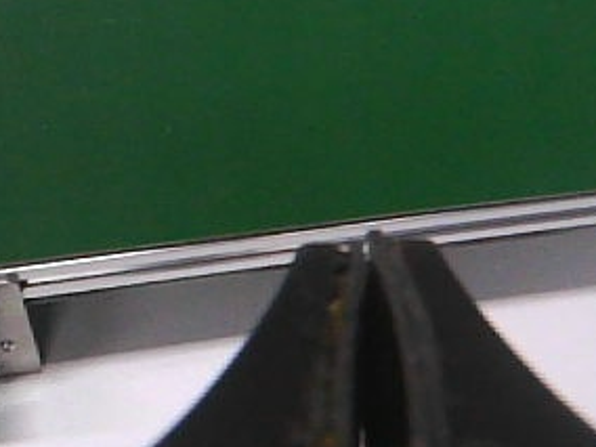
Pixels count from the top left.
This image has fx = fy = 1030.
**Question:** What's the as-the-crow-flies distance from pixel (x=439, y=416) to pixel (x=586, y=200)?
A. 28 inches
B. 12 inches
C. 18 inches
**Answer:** B

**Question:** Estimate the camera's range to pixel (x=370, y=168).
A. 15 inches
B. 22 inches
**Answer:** A

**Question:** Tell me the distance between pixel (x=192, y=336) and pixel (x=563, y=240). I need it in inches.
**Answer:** 6 inches

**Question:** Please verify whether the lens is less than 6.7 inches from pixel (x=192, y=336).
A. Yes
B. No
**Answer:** B

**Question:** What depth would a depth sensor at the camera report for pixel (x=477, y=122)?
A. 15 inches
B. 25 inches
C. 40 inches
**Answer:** A

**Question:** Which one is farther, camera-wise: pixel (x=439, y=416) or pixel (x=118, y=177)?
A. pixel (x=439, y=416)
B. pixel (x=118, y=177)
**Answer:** B

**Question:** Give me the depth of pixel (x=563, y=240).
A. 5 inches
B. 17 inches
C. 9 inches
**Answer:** B

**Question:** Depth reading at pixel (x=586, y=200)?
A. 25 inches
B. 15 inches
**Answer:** B

